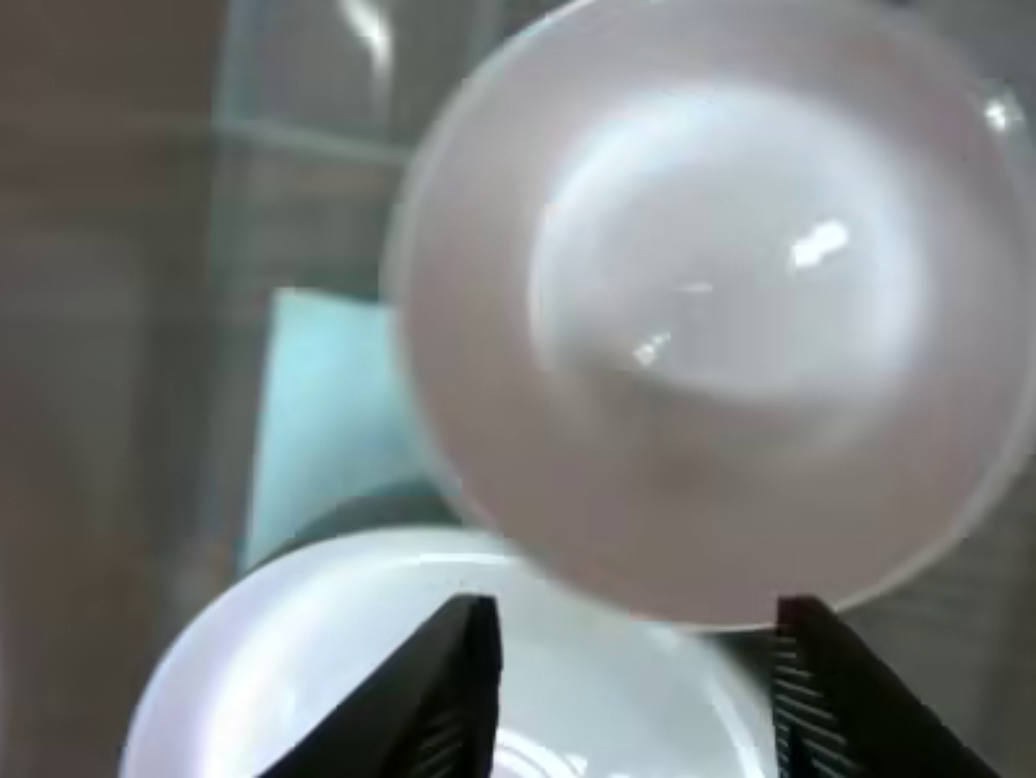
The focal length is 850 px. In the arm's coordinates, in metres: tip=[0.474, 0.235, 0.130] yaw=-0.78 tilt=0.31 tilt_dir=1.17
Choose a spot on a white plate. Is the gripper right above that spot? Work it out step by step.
White plate: pixel (724, 264)
Going straight down, the gripper lands at: (682, 401)
Error right in the picture ≈ 0.011 m
Error up in the picture ≈ 0.036 m
Picture right, in the arm's axes = (cos(yaw), sin(yaw)) = (cos(-0.78), sin(-0.78)) = (0.711, -0.703)
Picture up, in the arm's axes = (-sin(yaw), cos(yaw)) = (0.703, 0.711)
Move = error right * picture right + error up * picture up = 0.011 * (0.711, -0.703) + 0.036 * (0.703, 0.711) = (0.033, 0.018) m
Goal = tip + move = (0.474, 0.235) + (0.033, 0.018) = (0.507, 0.253) m
Length of the move = sqrt(0.033^2 + 0.018^2) = 0.038 m
Lined up (within 0.02 m)? 0.038 >= 0.02, so no
